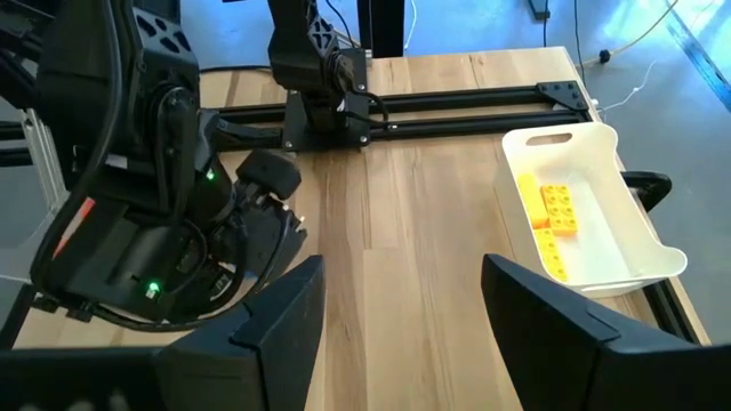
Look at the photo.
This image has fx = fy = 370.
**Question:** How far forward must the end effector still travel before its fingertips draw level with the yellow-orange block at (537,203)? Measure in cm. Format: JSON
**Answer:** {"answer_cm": 32.3}

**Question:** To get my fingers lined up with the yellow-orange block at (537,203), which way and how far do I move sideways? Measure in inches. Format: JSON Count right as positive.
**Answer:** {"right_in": 7.4}

